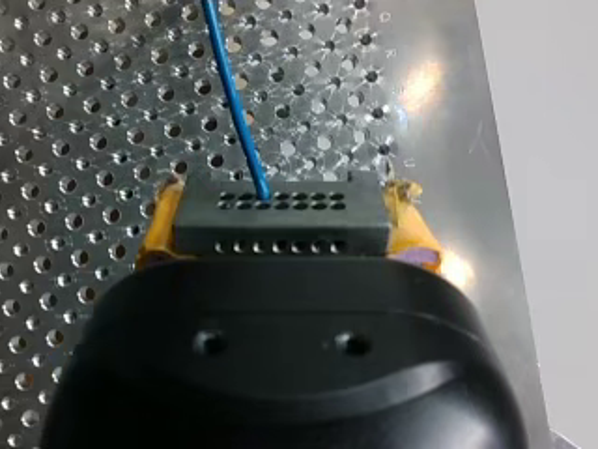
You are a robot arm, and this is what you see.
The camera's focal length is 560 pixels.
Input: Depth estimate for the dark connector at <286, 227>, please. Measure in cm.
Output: About 11.3 cm.
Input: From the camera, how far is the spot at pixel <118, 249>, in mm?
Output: Roughly 297 mm.
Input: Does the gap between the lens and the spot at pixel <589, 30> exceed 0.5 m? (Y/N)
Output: N
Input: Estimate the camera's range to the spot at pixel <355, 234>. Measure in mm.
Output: That's 115 mm.
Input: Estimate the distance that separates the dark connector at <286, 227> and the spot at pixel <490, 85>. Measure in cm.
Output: I'd say 24.3 cm.
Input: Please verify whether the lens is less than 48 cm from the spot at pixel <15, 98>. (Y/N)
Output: Y
